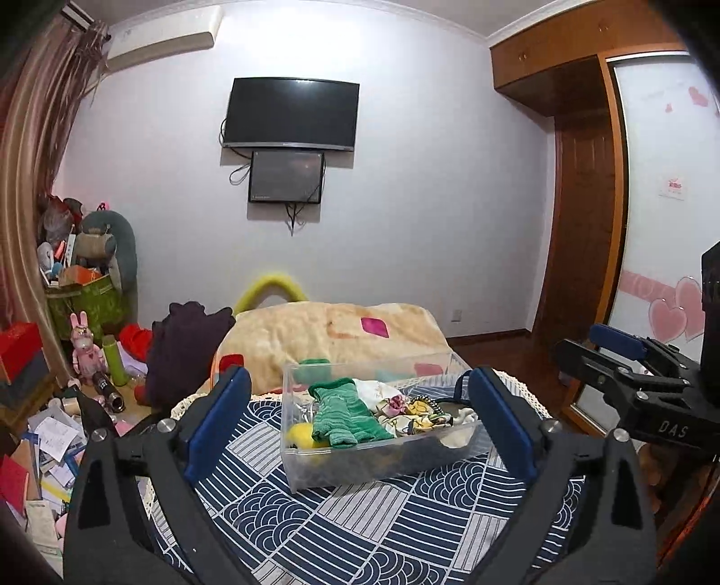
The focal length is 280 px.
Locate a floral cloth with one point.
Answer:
(414,410)

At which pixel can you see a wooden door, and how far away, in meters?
(581, 225), 1.572 meters

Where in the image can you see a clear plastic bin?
(360, 468)

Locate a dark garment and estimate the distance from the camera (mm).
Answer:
(185, 342), 651 mm

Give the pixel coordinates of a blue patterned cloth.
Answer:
(369,531)

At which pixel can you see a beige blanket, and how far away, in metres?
(333, 333), 0.781 metres

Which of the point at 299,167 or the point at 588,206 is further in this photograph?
the point at 588,206

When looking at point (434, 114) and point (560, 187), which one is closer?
point (434, 114)

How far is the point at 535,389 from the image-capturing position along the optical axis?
57.12 inches

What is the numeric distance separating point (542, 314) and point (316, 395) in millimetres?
2358

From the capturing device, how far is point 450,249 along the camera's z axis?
1.773m

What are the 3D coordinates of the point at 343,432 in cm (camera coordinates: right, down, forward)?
(-1.6, 12.9, 22.9)

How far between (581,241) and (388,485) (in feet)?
7.256

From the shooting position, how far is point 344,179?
1475mm

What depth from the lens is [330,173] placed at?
1444mm

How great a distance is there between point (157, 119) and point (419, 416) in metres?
1.872

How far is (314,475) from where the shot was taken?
8.98 inches

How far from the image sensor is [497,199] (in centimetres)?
176.0

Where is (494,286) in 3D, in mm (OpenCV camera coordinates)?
(1039, -35, 1973)

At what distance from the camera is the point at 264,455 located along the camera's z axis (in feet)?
0.916

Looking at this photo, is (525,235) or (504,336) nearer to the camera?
(525,235)

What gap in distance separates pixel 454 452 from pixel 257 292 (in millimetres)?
1438

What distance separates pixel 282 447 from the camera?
0.214 m
